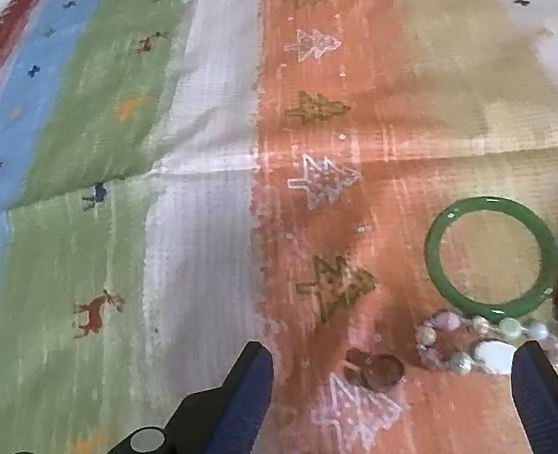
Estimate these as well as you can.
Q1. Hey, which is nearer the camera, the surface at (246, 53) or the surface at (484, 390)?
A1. the surface at (484, 390)

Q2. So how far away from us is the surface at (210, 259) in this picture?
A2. 256 mm

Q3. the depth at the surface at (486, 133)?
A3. 271 mm

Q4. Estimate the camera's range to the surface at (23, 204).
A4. 308 mm

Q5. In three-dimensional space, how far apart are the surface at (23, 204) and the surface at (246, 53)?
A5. 202 mm

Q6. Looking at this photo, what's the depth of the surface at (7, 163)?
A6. 337 mm

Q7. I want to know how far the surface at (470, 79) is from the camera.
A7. 298 mm

